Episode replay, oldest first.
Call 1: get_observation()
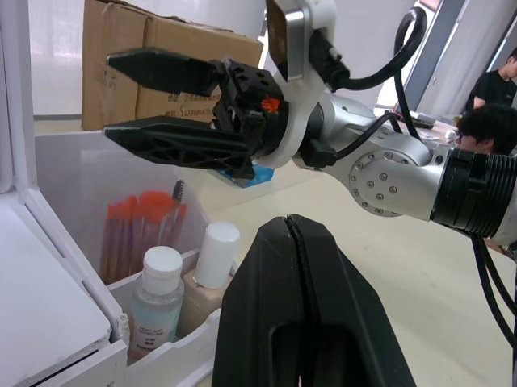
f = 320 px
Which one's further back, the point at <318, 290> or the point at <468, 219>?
The point at <468, 219>.

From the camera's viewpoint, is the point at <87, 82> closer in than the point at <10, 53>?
No.

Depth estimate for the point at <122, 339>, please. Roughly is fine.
14 centimeters.

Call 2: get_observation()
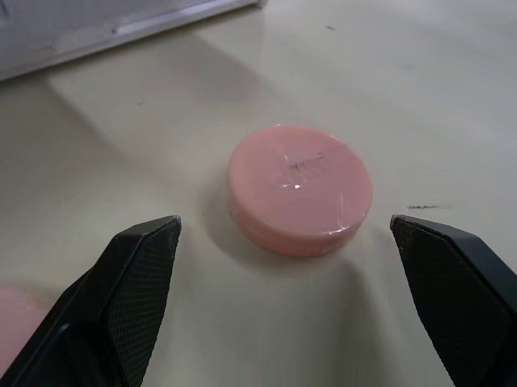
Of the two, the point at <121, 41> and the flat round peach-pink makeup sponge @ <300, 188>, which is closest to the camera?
The flat round peach-pink makeup sponge @ <300, 188>.

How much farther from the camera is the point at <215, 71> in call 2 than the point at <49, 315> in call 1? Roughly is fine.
5 centimeters.

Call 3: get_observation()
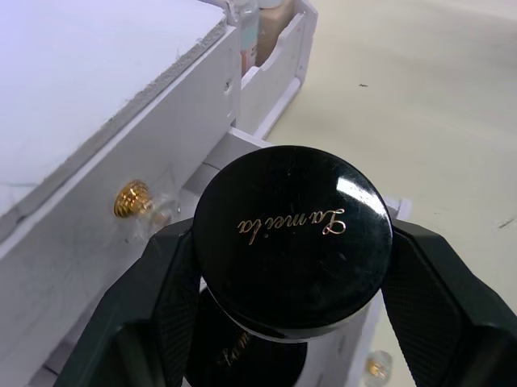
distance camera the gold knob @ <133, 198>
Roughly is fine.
11 centimeters.

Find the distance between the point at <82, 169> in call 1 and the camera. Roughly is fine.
28 centimeters.

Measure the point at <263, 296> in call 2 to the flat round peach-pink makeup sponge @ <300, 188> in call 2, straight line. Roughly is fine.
4 centimeters.

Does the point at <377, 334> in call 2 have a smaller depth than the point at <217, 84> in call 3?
Yes.

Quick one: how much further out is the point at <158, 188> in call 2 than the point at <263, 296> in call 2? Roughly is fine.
2 centimeters.

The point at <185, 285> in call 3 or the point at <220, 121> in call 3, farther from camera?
The point at <220, 121> in call 3.

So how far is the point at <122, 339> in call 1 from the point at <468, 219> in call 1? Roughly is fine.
23 centimeters.

